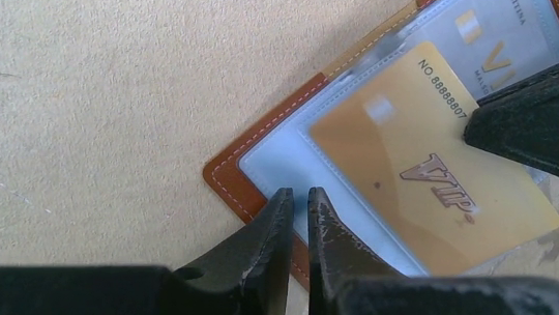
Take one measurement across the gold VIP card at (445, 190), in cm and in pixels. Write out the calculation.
Actual size ≈ 8.3 cm
Endpoints: (366, 83), (494, 256)
Apparent size = sqrt((494 - 366)^2 + (256 - 83)^2) = 215 px
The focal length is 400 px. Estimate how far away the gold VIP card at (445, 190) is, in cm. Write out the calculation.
Distance from the camera = focal length * actual size / apparent size = 400 * 8.3 / 215 = 15.4 cm
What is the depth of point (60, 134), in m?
0.13
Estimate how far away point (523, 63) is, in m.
0.16
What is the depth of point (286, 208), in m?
0.12
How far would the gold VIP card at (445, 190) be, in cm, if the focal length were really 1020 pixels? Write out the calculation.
Distance from the camera = focal length * actual size / apparent size = 1020 * 8.3 / 215 = 39.4 cm
